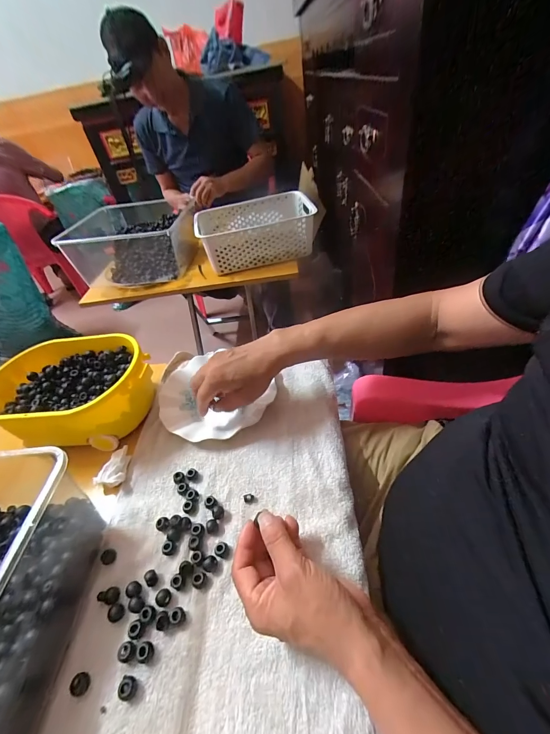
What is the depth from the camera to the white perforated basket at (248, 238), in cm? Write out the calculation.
Edges: (195, 236), (318, 210)
True size across the line of sight ≈ 34.6 cm
Apparent size = √((318 - 195)² + (236 - 210)²) = 126 px
Focal length ≈ 310 px
Depth = focal length × true size / apparent size = 310 × 34.6 / 126 = 85.1 cm
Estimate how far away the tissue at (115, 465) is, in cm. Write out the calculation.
Edges: (126, 445), (96, 485)
True size across the line of sight ≈ 7.0 cm
Apparent size = √((126 - 96)² + (485 - 445)²) = 50 px
Depth = focal length × true size / apparent size = 310 × 7.0 / 50 = 43.4 cm
